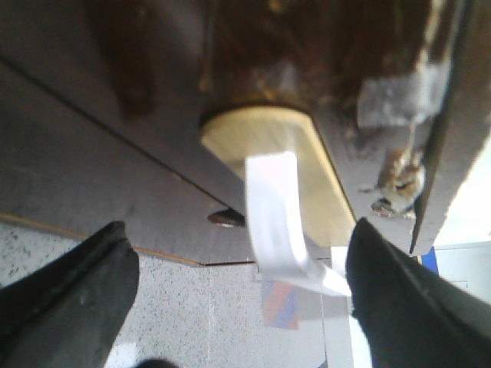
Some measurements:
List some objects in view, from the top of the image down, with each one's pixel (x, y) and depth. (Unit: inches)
beige wooden block: [235, 135]; 3.8 in
white metal handle: [275, 226]; 4.0 in

